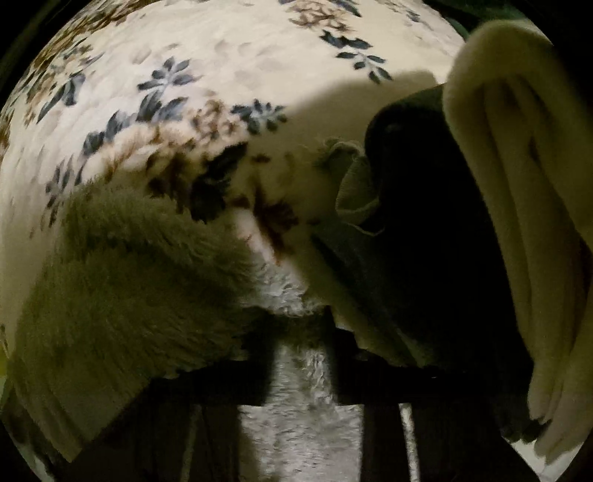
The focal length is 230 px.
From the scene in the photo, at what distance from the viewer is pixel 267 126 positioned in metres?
0.143

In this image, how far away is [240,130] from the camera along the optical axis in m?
0.138

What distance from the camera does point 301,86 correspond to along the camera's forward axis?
15.1cm

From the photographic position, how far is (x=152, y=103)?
0.402 ft

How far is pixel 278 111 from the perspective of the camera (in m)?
0.145

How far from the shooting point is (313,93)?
15.3 centimetres

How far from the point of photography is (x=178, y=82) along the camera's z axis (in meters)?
0.127

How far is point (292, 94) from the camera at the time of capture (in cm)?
14.9

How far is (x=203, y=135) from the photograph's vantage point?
0.136 metres
